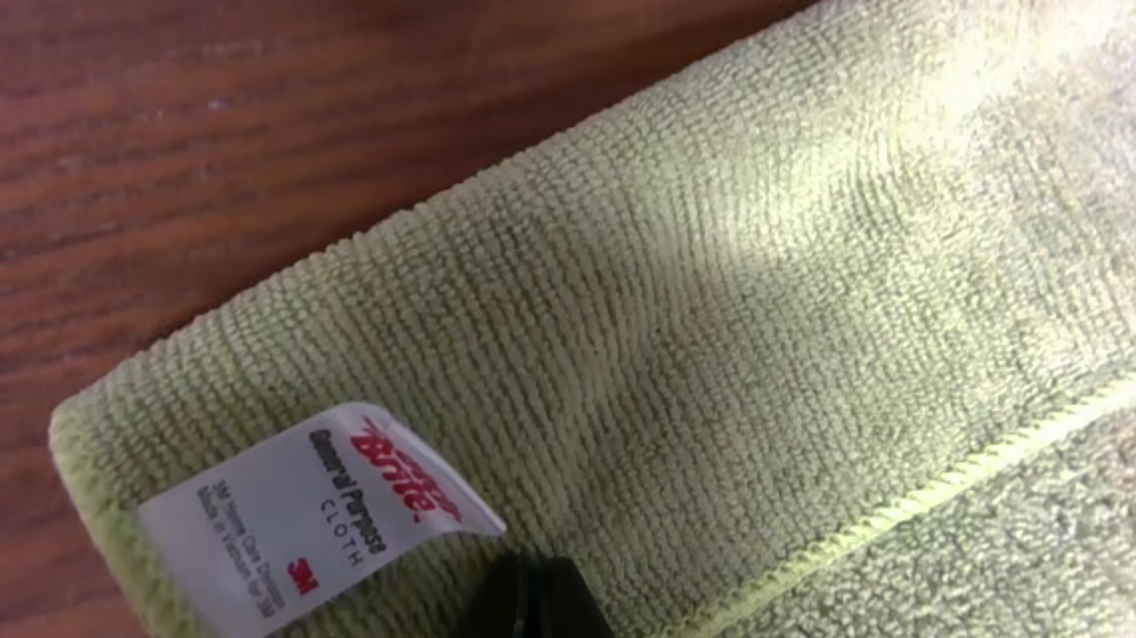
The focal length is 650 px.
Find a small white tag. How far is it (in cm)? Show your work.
Position in the image: (291, 519)
Opposite edges: (173, 577), (442, 460)
Size in the image = √((442 - 173)² + (577 - 460)²) = 293 px
Physical size ≈ 3.8 cm
Distance from the camera = focal length · physical size / size in the image = 650 · 3.8 / 293 = 8.4 cm
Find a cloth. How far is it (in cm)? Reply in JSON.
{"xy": [760, 337], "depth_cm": 9.9}
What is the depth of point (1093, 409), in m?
0.104
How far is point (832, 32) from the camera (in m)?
0.101
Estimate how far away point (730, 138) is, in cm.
9.8
